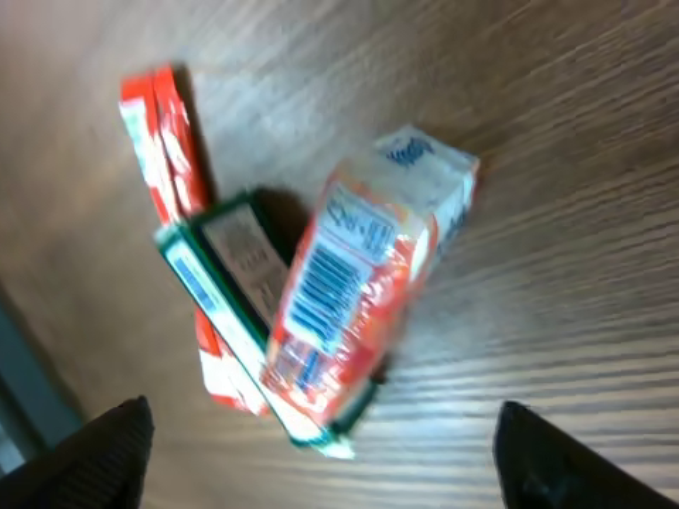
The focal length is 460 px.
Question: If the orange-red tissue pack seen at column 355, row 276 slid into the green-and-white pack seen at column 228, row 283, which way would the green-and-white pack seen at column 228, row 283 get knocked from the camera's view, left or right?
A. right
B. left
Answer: B. left

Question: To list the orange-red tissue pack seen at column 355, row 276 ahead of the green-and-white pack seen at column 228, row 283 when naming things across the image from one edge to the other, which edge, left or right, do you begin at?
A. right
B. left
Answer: A. right

